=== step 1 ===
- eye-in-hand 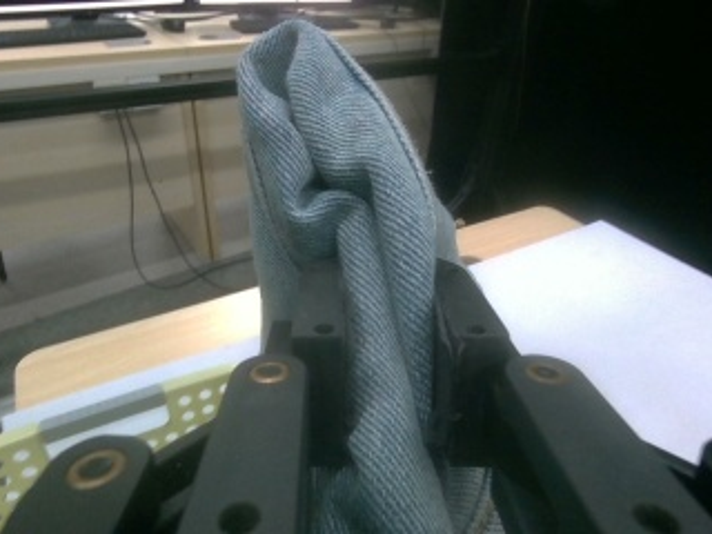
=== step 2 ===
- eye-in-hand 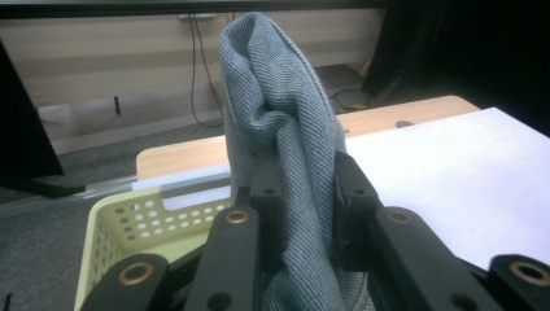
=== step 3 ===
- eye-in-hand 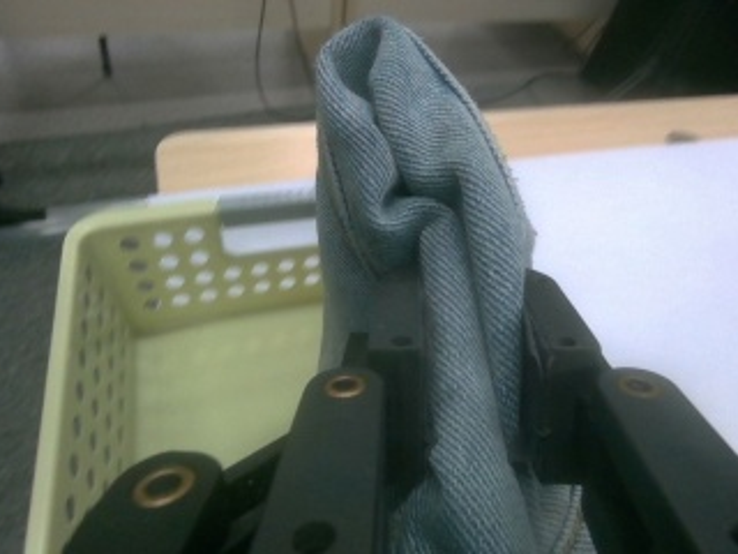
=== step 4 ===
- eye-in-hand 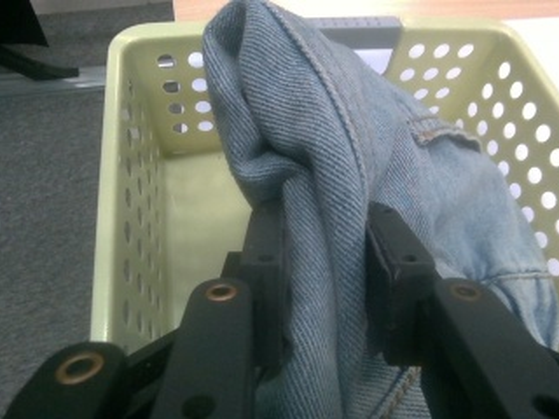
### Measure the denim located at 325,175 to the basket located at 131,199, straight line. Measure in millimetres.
101

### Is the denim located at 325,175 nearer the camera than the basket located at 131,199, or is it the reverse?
denim

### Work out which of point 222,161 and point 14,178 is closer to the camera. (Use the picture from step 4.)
point 222,161

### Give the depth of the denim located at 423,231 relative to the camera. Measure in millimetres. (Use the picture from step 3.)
88

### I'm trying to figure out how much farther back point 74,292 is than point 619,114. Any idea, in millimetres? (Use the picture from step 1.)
282

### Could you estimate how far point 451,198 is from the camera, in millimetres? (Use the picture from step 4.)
162

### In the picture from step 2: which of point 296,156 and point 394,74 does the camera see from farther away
point 394,74

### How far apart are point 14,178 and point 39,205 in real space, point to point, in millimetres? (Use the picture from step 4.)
102

